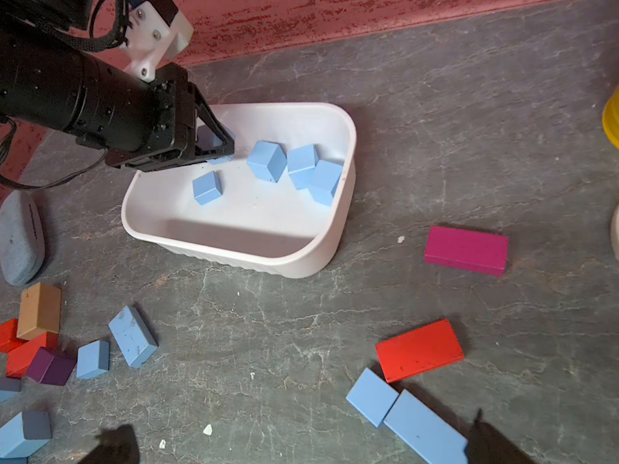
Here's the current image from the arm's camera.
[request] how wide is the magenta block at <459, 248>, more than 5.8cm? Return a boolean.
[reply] False
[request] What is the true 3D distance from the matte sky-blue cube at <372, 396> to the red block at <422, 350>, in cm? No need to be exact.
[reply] 5
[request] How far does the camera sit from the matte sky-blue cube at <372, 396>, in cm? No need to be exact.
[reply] 26
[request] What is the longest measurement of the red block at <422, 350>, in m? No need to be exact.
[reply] 0.06
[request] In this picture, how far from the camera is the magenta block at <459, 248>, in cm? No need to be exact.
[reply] 28
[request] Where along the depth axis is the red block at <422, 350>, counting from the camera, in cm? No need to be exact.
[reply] 26
